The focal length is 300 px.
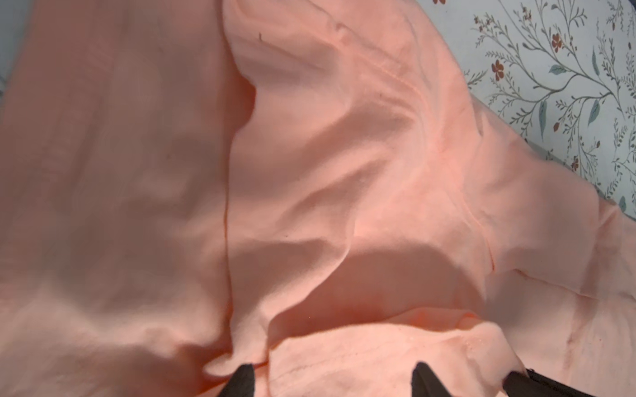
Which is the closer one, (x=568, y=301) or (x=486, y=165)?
(x=486, y=165)

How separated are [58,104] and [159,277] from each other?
0.231ft

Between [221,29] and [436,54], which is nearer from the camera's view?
[221,29]

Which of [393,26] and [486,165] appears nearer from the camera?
[393,26]

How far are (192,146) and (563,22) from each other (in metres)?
0.330

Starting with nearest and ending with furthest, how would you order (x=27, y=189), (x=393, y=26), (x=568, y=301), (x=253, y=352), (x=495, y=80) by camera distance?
1. (x=27, y=189)
2. (x=253, y=352)
3. (x=393, y=26)
4. (x=495, y=80)
5. (x=568, y=301)

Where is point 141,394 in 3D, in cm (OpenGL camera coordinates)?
(-7.3, -7.7, -12.8)

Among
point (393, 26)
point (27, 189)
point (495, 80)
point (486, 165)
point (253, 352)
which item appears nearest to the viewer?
point (27, 189)

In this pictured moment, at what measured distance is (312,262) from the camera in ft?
0.479

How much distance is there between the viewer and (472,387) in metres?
0.180

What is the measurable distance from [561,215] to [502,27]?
0.154m

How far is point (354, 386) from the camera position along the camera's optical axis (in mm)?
151

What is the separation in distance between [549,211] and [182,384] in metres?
0.282

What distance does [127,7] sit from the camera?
0.123 metres

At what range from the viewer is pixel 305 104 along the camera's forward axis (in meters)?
0.144

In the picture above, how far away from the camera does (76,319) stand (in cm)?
11.8

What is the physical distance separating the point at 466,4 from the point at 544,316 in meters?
0.254

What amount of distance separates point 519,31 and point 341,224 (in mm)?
221

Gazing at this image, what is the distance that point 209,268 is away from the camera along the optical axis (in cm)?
13.9

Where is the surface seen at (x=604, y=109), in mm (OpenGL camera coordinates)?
(299, 86, -306)

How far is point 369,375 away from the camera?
0.154 metres

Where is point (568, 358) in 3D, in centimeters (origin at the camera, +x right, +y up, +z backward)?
(24.6, -14.7, -28.2)

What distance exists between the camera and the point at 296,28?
5.66 inches
